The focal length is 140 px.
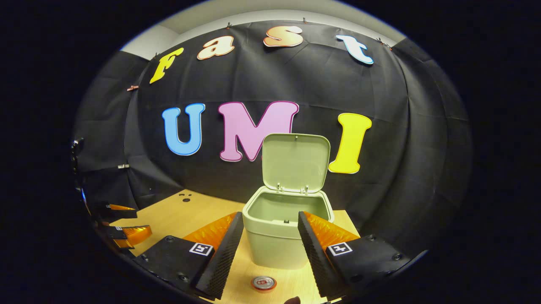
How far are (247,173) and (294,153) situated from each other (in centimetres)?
32.2

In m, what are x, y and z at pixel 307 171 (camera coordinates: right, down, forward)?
(0.106, 0.051, 0.380)

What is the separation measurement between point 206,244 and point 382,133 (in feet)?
2.25

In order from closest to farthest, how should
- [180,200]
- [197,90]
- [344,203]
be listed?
[197,90], [344,203], [180,200]

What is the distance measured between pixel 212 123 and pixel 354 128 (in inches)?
24.58

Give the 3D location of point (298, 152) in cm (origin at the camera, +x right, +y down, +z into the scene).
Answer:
(7.8, -1.3, 37.2)

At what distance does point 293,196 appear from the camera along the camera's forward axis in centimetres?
40.0

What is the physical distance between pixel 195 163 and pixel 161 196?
0.50 metres

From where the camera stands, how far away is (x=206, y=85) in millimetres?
517

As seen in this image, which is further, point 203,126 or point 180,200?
point 180,200

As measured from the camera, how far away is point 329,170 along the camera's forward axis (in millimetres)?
547

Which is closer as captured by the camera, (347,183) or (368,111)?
(368,111)

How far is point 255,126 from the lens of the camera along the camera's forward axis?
0.54 m

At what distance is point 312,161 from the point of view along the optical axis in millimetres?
369

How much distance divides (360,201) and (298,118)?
1.893ft

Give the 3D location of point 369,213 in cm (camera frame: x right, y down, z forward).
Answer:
(56.8, 37.5, 55.7)

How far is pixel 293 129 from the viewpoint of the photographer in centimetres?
52.2

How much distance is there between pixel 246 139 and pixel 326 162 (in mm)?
346

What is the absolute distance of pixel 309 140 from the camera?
357mm

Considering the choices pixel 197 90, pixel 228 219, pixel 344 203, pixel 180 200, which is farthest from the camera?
pixel 180 200

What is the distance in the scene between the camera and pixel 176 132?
0.59 metres

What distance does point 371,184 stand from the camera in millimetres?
524

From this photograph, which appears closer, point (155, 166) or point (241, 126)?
point (241, 126)
